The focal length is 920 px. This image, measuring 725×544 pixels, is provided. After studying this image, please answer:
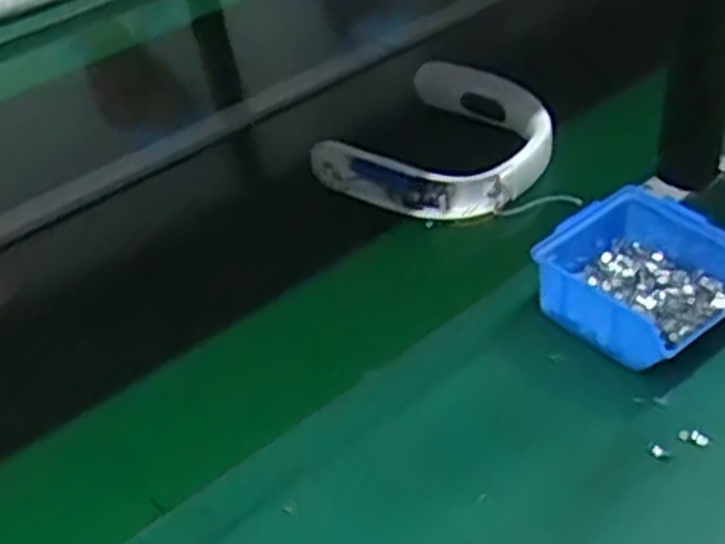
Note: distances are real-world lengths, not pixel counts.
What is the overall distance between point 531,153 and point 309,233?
19.63 inches

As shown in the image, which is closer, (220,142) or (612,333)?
(612,333)

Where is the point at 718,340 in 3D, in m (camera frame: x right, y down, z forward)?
(0.284, 0.054, 0.724)

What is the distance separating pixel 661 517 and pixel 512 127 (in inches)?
20.29

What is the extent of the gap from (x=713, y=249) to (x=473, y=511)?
29.9cm

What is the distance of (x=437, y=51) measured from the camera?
1.187 m

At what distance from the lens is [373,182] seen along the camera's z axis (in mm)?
926

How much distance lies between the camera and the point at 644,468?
642 mm

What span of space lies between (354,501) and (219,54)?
1168 mm

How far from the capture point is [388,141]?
1.229 m

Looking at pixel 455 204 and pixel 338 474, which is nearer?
pixel 338 474

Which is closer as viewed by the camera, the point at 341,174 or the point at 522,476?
the point at 522,476

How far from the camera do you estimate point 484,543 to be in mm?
660

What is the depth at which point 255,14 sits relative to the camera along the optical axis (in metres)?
1.705

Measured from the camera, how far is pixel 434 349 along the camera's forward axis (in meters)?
0.742

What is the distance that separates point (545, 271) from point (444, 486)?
19.0 cm

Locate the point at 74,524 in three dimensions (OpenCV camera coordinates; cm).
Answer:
(-32.8, 28.8, 105.5)

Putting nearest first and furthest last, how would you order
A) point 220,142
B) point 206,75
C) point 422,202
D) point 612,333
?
point 612,333 < point 422,202 < point 220,142 < point 206,75

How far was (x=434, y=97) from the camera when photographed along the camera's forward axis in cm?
108.5

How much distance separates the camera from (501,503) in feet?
2.174

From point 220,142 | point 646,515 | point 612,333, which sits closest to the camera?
point 646,515

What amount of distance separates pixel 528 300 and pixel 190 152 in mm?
784

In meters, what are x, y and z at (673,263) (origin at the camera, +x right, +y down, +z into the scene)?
(0.270, -0.007, 0.786)
